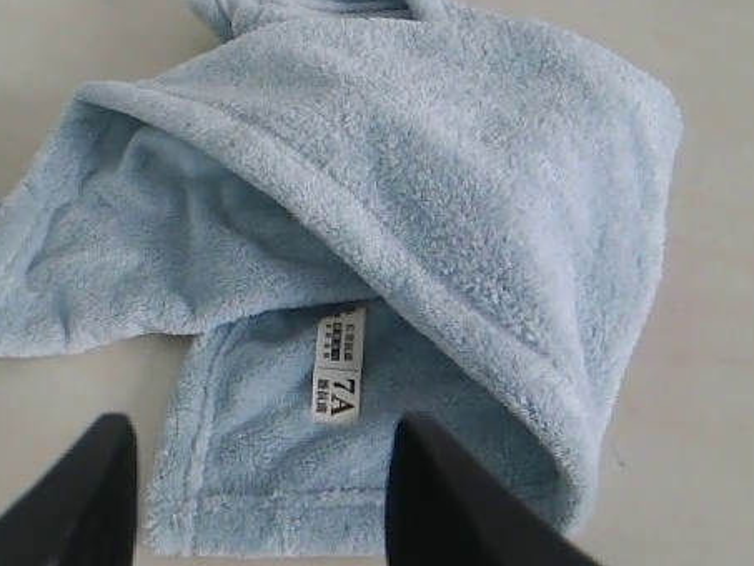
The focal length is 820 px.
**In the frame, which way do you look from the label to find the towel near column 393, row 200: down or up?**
up

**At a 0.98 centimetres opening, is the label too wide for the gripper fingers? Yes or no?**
Yes

